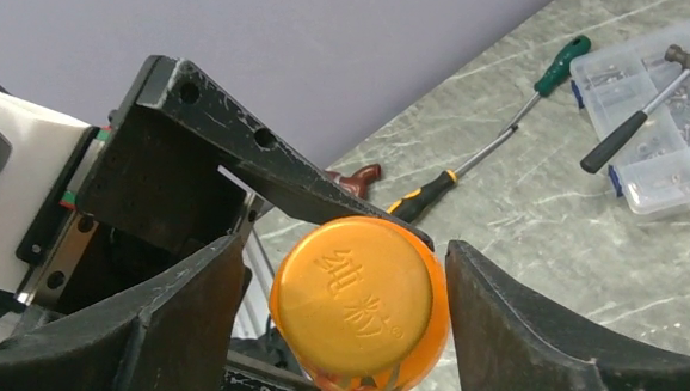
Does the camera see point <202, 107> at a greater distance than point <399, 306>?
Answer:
Yes
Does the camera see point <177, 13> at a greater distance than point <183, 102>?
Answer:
Yes
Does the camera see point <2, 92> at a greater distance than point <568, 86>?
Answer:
No
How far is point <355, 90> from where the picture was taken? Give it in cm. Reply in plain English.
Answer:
I'd say 67.9 centimetres.
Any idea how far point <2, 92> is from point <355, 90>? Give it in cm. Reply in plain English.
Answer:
I get 54.3 centimetres.
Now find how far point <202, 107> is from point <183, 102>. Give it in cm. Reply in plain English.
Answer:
That's roughly 0.7 centimetres.
